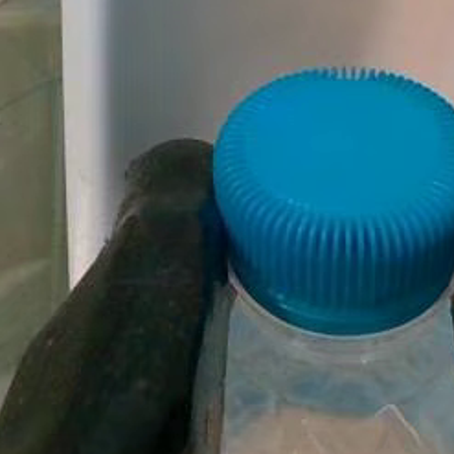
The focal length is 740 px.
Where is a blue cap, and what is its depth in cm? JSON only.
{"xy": [346, 168], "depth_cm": 7.9}
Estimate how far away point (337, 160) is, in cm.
8.0
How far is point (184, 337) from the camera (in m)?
0.062
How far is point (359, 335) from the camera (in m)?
0.081
